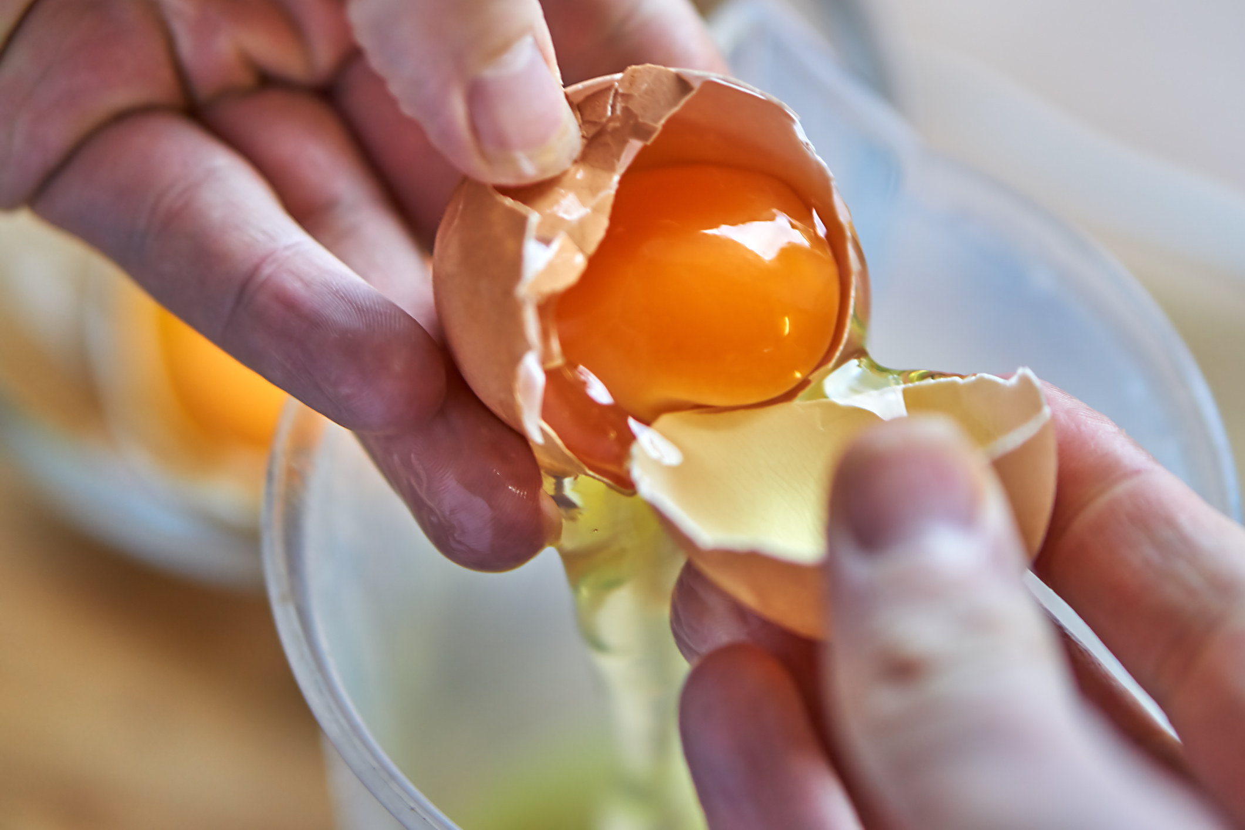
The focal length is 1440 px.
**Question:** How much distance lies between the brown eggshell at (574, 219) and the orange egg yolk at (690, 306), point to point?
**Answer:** Just about 0.018 metres.

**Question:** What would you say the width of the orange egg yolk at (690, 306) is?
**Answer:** Probably around 0.039 metres.

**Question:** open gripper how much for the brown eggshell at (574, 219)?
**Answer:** About 0.045 metres across.

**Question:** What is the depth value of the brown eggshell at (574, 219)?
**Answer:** 0.157 metres from the camera.

